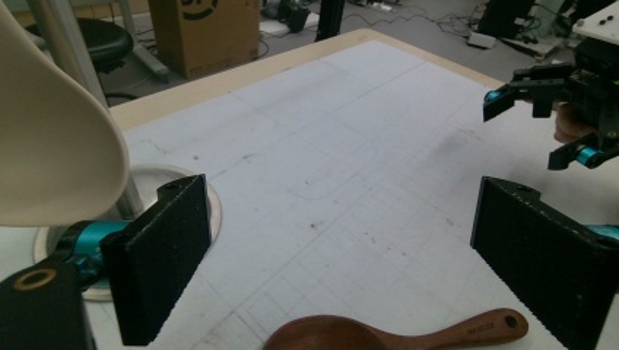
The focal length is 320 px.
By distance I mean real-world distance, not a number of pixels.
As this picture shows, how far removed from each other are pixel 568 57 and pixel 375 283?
3.553m

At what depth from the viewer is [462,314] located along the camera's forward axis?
0.854 ft

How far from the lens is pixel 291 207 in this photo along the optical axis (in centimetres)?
32.0

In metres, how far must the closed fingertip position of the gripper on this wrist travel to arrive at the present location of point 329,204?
0.217

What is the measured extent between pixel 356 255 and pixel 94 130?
22.1cm

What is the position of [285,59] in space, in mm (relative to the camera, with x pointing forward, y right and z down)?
(615, -47, -225)

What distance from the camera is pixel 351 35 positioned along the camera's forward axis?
75.6cm

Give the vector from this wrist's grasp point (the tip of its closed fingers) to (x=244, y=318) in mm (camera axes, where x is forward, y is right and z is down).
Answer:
(122, -58, 100)

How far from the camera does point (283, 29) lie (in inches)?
93.21

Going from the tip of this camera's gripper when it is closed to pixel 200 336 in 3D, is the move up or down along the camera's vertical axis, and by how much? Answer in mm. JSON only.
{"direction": "down", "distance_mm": 107}

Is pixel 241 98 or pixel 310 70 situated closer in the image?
pixel 241 98

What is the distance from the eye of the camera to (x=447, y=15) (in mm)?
3286

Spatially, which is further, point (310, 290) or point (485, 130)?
point (485, 130)

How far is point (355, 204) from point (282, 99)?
214 millimetres

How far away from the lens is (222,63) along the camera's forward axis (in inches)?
72.73

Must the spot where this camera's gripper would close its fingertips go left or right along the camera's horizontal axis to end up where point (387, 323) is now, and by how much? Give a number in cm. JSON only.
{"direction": "right", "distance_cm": 5.1}

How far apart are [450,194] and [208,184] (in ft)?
0.883

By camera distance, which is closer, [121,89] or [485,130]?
[485,130]

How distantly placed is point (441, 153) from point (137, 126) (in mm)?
385

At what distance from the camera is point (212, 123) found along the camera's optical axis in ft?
1.327

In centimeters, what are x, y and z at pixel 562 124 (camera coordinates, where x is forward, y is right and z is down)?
(34.6, 27.9, -5.5)

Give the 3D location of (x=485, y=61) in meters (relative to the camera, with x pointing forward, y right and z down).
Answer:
(2.481, 1.384, -0.890)

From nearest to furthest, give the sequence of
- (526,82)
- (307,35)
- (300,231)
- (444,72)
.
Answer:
(300,231), (526,82), (444,72), (307,35)

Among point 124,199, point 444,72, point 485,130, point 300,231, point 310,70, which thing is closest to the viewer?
point 124,199

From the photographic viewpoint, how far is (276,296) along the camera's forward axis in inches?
9.88

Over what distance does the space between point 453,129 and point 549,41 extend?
334.7 cm

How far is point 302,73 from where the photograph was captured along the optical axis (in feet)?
1.762
